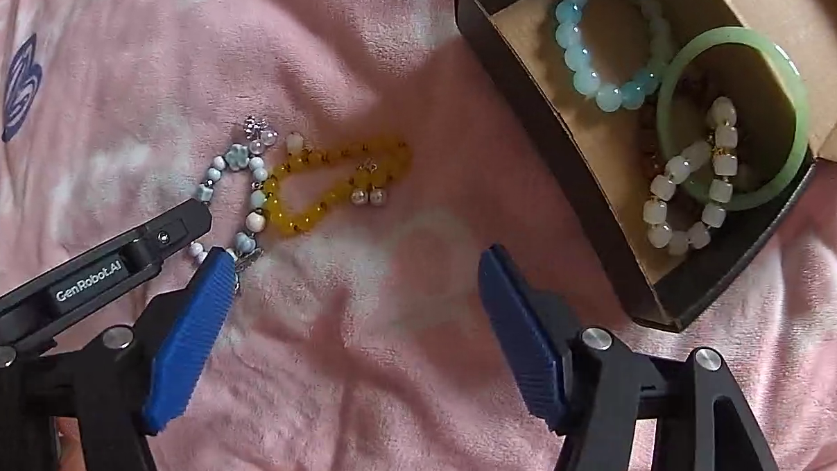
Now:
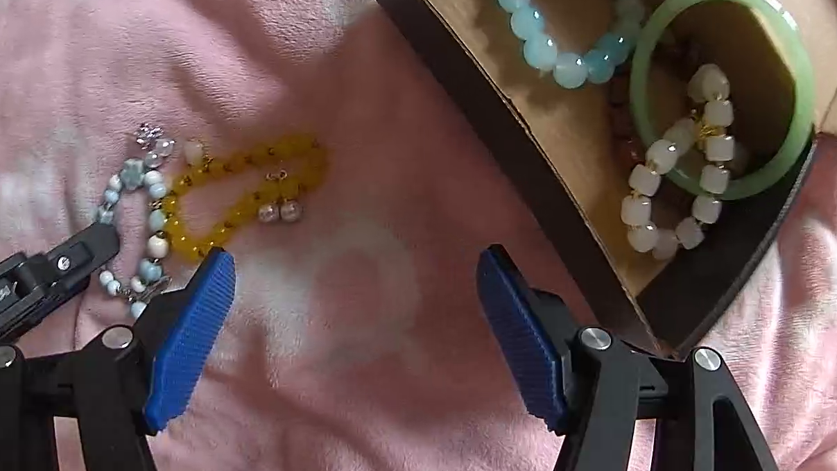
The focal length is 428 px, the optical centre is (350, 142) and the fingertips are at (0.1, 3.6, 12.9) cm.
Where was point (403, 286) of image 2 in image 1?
[464, 265]
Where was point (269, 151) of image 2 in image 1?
[363, 146]
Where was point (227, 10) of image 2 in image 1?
[331, 27]
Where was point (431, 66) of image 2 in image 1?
[501, 87]
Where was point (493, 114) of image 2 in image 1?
[548, 129]
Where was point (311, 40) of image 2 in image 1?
[404, 59]
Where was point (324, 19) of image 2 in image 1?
[415, 43]
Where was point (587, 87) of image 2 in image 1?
[622, 111]
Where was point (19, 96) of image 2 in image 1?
[123, 83]
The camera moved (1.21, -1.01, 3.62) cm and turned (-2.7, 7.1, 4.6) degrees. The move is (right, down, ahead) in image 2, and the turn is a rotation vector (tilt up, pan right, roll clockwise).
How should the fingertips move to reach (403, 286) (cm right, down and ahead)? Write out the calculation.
Match in image 1: (464, 265)
Lens distortion: small
Without the rotation = (464, 265) rotated by (2.7, -7.1, -4.6) degrees = (416, 234)
Shift in y = 234 - 286 = -52 px
Pixels from centre = 234 - 142 = 92 px
Depth = (focal length × move down - pixels from centre × move ahead) / shift = (428 × (-1.01) - 92 × 3.62) / (-52) = (-432.28 - 333.04) / (-52) = -765.32 / (-52) = 14.7 cm
Right of the camera ≈ 1.9 cm
Down from the camera ≈ 5.2 cm
From the fingertips = (right, down, depth) - fingertips = (1.9, 5.2, 14.7) - (0.1, 3.6, 12.9) = (1.8, 1.6, 1.8) cm
Between the fingers? no
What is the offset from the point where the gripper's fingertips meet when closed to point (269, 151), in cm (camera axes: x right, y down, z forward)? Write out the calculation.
Match in image 1: (363, 146)
Lens distortion: small
Without the rotation = (363, 146) rotated by (2.7, -7.1, -4.6) degrees = (309, 127)
Shift in x = 309 - 269 = 40 px
Pixels from centre = 309 - 350 = -41 px
Depth = (focal length × move right - pixels from centre × move ahead) / shift = (428 × 1.21 - (-41) × 3.62) / 40 = (517.88 - (-148.42)) / 40 = 666.3 / 40 = 16.7 cm
Right of the camera = (x - centre x) × depth / focal length = (269 - 350) × 16.7 / 428 = -3.2 cm
Down from the camera = (y - centre y) × depth / focal length = (151 - 142) × 16.7 / 428 = 0.4 cm
From the fingertips = (right, down, depth) - fingertips = (-3.2, 0.4, 16.7) - (0.1, 3.6, 12.9) = (-3.3, -3.2, 3.8) cm
Between the fingers? no
